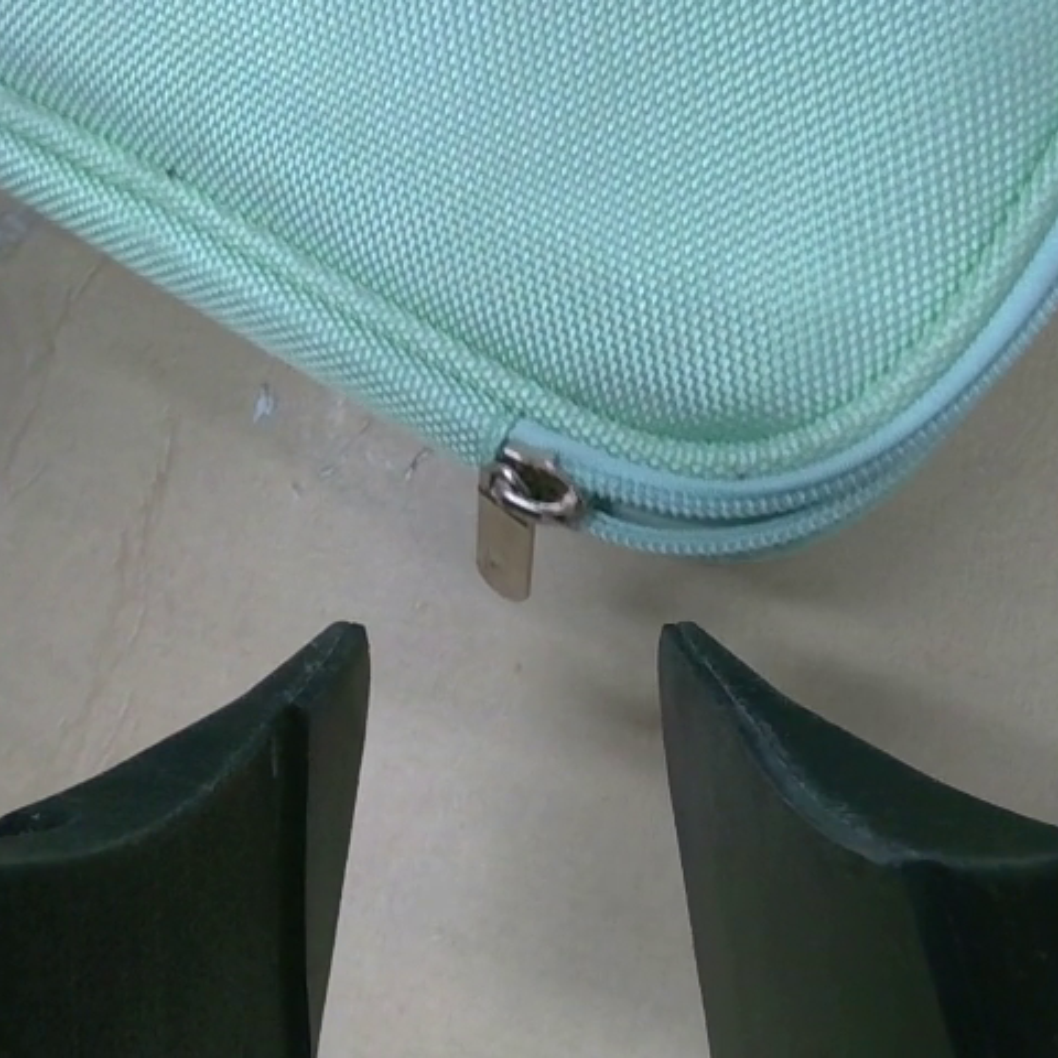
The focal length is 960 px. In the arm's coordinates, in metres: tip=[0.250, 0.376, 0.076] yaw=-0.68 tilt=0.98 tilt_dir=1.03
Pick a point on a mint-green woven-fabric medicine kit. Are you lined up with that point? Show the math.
Mint-green woven-fabric medicine kit: at (671, 241)
Going straight down, the gripper lands at: (577, 631)
Offset right in the picture ≈ 0.028 m
Offset up in the picture ≈ 0.047 m
Picture right, in the arm's axes = (cos(yaw), sin(yaw)) = (cos(-0.68), sin(-0.68)) = (0.778, -0.629)
Picture up, in the arm's axes = (-sin(yaw), cos(yaw)) = (0.629, 0.778)
Move = offset right * picture right + offset up * picture up = 0.028 * (0.778, -0.629) + 0.047 * (0.629, 0.778) = (0.051, 0.019) m
New position = tip + move = (0.250, 0.376) + (0.051, 0.019) = (0.301, 0.395) m
Distance to move = sqrt(0.051^2 + 0.019^2) = 0.054 m
Lined up (within 0.02 m)? 0.054 >= 0.02, so no
